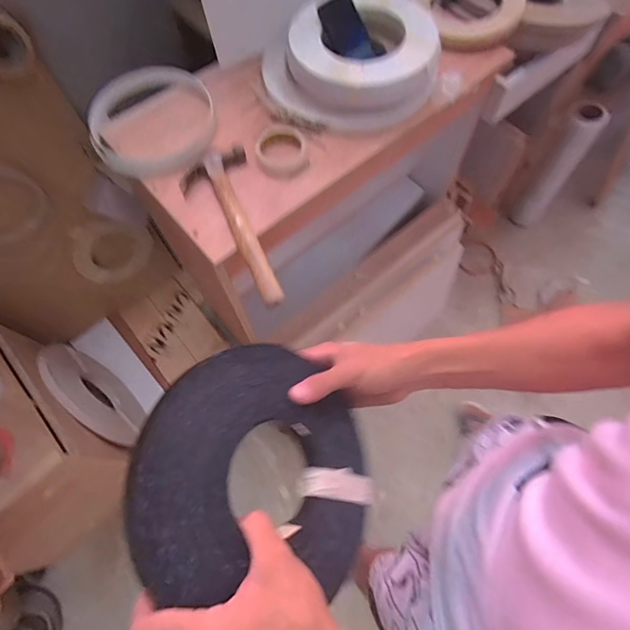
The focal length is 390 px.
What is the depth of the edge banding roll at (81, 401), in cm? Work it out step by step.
Edge pixels: (40, 351), (138, 435)
Actual size parallel to the image plane ~ 39.9 cm
Apparent size = sqrt((138 - 40)**2 + (435 - 351)**2) = 129 px
Distance from the camera = focal length * actual size / apparent size = 390 * 39.9 / 129 = 120.6 cm
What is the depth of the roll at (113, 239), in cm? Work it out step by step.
Edge pixels: (72, 250), (153, 250)
Actual size parallel to the image plane ~ 27.2 cm
Apparent size = 153 - 72 = 81 px
Distance from the camera = focal length * actual size / apparent size = 390 * 27.2 / 81 = 131.0 cm
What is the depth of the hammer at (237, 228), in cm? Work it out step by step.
Edge pixels: (228, 150), (270, 305)
Actual size parallel to the image plane ~ 26.7 cm
Apparent size = sqrt((270 - 228)**2 + (305 - 150)**2) = 161 px
Distance from the camera = focal length * actual size / apparent size = 390 * 26.7 / 161 = 64.7 cm
